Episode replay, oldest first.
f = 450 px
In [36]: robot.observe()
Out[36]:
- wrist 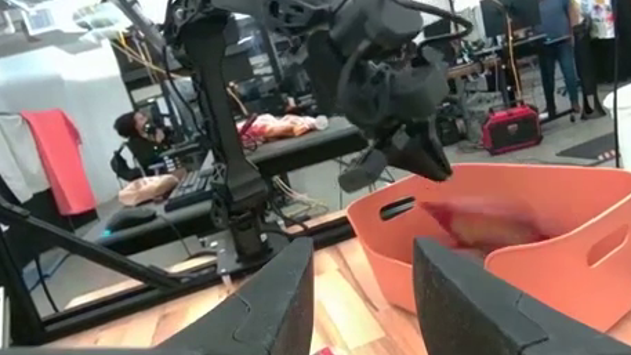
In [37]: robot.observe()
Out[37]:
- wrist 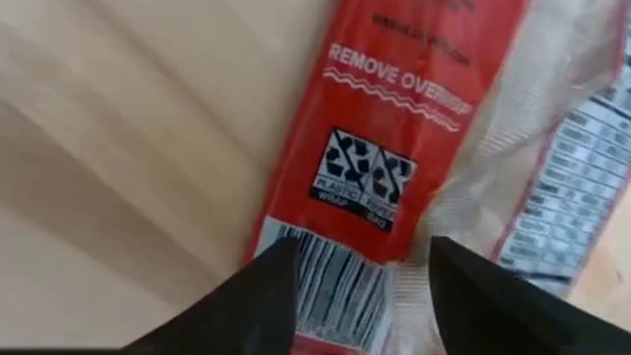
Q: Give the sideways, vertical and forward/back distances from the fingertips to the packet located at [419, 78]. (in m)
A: Move 0.01 m right, 0.04 m up and 0.01 m forward.
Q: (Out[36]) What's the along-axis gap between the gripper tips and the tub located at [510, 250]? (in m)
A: Looks like 0.19 m.
